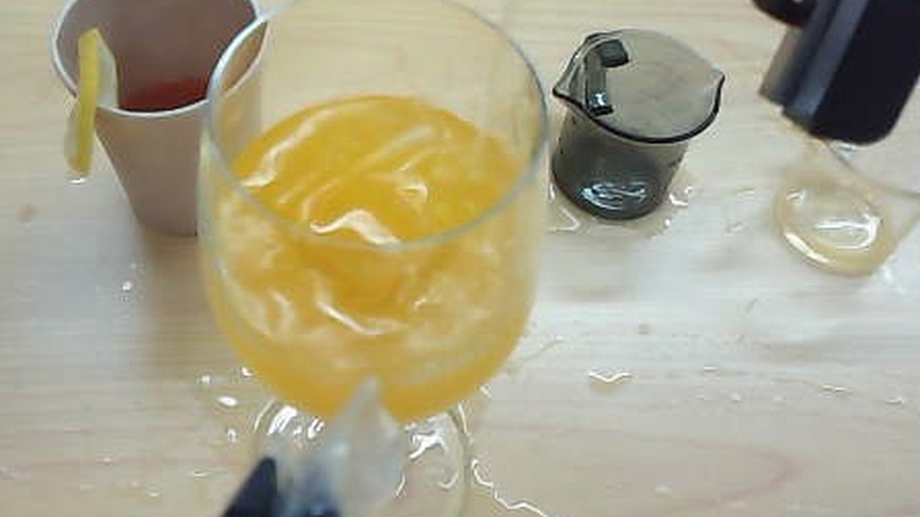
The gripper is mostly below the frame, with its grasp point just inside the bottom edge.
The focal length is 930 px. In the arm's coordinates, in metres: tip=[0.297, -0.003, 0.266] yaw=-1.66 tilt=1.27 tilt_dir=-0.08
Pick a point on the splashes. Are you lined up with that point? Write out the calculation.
Splashes: at (522, 507)
Spot straight below the gripper: below the picture
Offset right in the picture ≈ 0.054 m
Offset up in the picture ≈ 0.088 m
Picture right, in the arm's axes = (cos(yaw), sin(yaw)) = (cos(-1.66), sin(-1.66)) = (-0.089, -0.996)
Picture up, in the arm's axes = (-sin(yaw), cos(yaw)) = (0.996, -0.089)
Move = offset right × picture right + offset up × picture up = 0.054 × (-0.089, -0.996) + 0.088 × (0.996, -0.089) = (0.083, -0.062) m
Goal = tip + move = (0.297, -0.003) + (0.083, -0.062) = (0.380, -0.065) m
Distance to move = √(0.083² + (-0.062)²) = 0.104 m
Lined up (within 0.02 m)? 0.104 ≥ 0.02, so no
